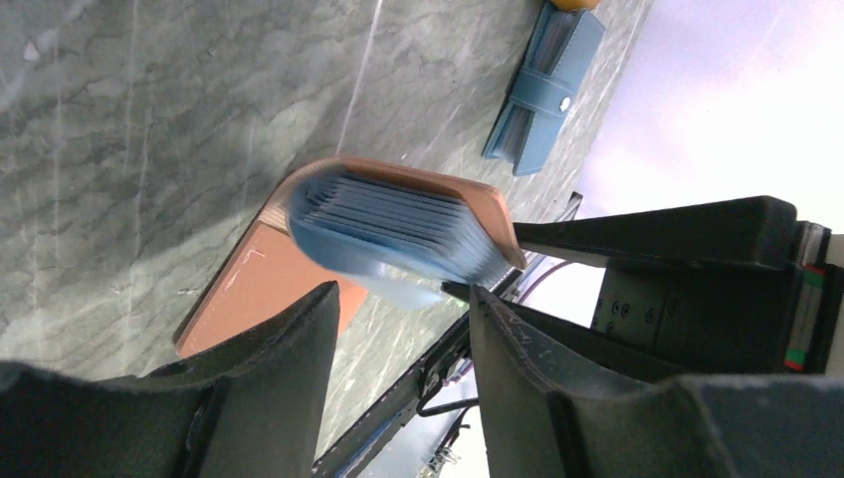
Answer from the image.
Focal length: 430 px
**Please say whether the card holder at (566, 35) lies to the right of the robot's hand. (Y/N)**
Y

**How far past the fingertips, in the pointing direction, is the card holder at (566, 35)? No need to be exact.**
approximately 171mm

